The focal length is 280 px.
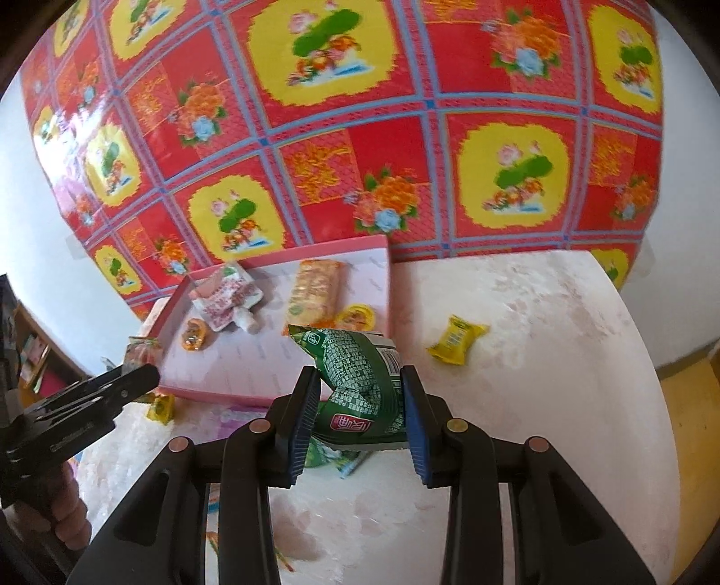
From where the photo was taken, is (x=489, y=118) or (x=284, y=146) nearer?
(x=489, y=118)

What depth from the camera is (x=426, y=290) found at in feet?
0.81

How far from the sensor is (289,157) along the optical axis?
0.22 m

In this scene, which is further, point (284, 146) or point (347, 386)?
point (284, 146)

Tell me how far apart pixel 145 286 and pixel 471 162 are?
48.9 cm

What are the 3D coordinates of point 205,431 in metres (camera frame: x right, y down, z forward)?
(-0.131, 0.110, 0.189)

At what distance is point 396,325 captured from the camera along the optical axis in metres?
0.23

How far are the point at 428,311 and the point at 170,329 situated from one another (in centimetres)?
30.2

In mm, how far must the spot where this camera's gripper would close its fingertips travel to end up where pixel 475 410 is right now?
87

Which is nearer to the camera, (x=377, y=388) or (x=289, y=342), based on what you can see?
(x=377, y=388)

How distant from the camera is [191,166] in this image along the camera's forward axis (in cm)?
22.1

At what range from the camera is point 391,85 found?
0.540 feet

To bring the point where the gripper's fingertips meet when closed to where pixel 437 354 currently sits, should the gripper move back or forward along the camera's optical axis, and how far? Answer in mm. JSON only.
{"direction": "forward", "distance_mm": 60}

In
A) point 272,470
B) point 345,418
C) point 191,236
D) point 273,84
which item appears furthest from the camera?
point 191,236

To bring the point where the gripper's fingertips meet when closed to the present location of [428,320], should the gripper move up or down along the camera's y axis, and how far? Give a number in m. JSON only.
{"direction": "up", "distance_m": 0.021}

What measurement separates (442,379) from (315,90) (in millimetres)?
243

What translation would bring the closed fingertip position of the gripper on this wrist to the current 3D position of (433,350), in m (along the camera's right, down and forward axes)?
(0.051, -0.001, 0.063)

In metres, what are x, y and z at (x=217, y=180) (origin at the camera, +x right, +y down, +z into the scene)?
(-0.146, -0.123, 0.235)

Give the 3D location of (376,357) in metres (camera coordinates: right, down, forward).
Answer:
(0.007, 0.022, 0.110)

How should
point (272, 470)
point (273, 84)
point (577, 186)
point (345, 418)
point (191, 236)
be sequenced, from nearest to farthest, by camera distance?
point (272, 470) < point (345, 418) < point (273, 84) < point (577, 186) < point (191, 236)

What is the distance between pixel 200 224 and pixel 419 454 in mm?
317

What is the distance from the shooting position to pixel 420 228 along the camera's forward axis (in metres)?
0.26

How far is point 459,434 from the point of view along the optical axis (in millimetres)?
71

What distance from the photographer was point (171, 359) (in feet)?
0.85

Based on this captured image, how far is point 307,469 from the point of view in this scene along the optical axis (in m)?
0.16

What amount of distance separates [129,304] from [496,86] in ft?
2.07

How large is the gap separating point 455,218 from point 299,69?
0.644ft
